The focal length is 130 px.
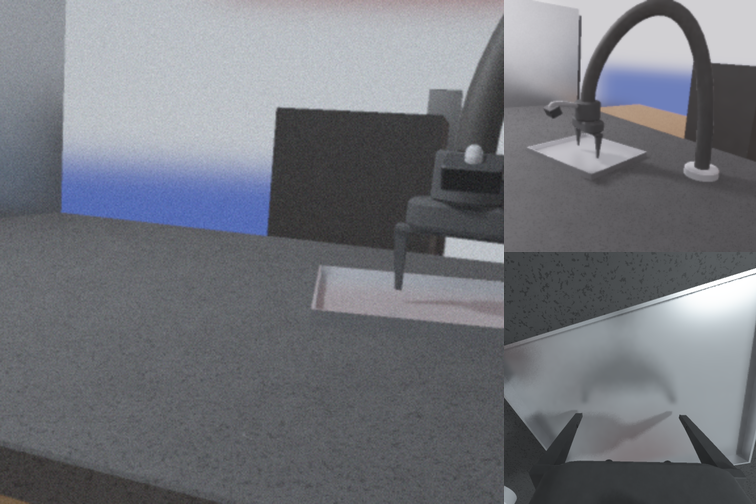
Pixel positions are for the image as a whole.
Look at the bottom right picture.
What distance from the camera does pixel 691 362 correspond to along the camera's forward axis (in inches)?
5.54

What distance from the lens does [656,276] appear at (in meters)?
0.110

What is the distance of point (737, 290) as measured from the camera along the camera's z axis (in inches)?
4.56

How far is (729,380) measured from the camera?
0.153m

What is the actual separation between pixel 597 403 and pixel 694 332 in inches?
4.92

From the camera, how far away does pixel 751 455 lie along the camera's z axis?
0.632ft

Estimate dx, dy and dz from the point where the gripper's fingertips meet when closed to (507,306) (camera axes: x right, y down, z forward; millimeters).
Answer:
(-107, -104, -41)

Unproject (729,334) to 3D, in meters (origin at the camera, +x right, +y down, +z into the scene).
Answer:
(0.092, -0.040, 0.131)

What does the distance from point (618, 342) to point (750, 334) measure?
123mm

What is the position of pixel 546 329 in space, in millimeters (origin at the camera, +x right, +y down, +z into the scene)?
(-78, -45, 120)

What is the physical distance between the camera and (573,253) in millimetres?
99

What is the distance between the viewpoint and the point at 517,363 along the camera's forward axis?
0.421 feet

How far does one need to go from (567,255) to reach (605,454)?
0.749ft

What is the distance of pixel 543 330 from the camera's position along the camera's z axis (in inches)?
4.72

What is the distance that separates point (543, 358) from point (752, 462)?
13.21 inches

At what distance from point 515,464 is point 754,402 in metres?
0.342

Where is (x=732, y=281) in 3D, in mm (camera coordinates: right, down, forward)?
(81, -77, 113)

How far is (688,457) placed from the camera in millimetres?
209

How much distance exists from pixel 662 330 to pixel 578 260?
88mm
